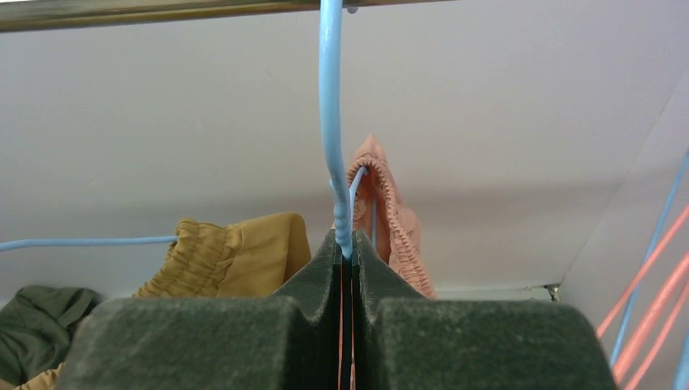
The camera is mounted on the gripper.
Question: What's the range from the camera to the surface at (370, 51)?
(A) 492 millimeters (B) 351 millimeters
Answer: B

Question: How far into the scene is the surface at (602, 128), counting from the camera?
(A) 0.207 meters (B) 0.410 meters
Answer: B

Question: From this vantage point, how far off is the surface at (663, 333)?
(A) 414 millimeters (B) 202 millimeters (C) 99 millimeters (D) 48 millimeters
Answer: A

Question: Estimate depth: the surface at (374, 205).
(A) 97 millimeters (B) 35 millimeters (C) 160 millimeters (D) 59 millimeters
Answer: C

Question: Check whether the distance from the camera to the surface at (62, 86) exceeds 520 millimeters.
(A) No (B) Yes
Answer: A

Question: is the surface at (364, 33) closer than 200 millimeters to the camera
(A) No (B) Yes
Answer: A

